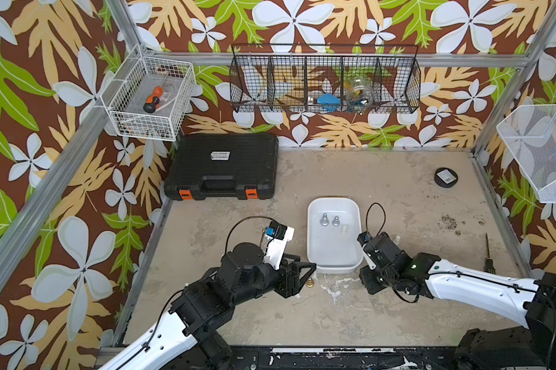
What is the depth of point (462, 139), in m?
1.24
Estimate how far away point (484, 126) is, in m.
1.18
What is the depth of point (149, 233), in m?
1.04
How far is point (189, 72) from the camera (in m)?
0.93
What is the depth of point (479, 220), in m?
1.03
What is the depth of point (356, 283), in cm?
89.6
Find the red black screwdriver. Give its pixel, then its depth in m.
(152, 101), 0.810 m
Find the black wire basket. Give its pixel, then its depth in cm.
(289, 77), 97.9 cm
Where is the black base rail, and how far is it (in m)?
(263, 365), 0.766 m
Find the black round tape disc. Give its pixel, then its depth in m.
(445, 177), 1.125 m
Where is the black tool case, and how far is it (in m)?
(200, 166), 1.107 m
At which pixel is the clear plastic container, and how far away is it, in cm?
(359, 93), 100.2 cm
